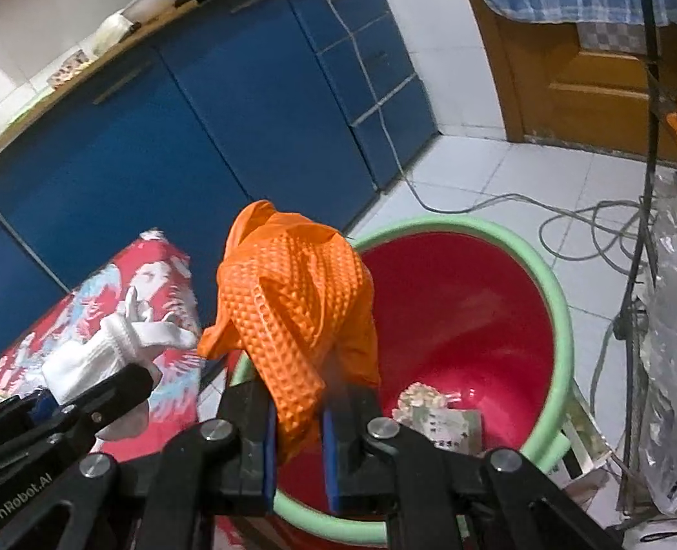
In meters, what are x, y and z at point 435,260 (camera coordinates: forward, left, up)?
(0.334, -0.083, 0.012)

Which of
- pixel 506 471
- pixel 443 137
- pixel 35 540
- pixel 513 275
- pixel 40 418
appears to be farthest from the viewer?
pixel 443 137

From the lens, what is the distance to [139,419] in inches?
6.96

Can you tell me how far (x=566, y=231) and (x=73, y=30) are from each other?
5.117 ft

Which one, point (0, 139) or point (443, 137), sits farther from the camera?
point (443, 137)

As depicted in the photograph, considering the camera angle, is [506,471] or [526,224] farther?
[526,224]

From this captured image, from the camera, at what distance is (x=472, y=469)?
75 mm

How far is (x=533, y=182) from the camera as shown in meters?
1.059

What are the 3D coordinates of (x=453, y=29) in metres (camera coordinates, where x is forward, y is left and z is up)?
(1.030, -0.380, 0.755)

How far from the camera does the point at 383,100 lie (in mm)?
1168

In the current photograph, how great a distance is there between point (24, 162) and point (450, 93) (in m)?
1.276

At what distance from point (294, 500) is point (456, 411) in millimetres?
258

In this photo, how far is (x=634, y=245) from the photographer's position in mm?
774

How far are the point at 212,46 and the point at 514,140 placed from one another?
999 millimetres

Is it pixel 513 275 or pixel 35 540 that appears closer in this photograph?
pixel 35 540

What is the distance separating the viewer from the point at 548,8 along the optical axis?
748mm

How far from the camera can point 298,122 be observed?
982 mm

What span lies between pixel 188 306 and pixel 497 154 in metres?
1.157

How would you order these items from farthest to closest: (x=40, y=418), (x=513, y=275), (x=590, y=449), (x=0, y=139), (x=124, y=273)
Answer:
(x=0, y=139) > (x=124, y=273) > (x=590, y=449) > (x=513, y=275) > (x=40, y=418)

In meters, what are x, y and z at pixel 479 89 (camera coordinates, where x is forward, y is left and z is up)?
(1.154, -0.481, 0.604)

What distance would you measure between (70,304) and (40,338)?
0.228ft

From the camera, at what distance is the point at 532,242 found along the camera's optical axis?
92.9cm

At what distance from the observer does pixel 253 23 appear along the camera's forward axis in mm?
798
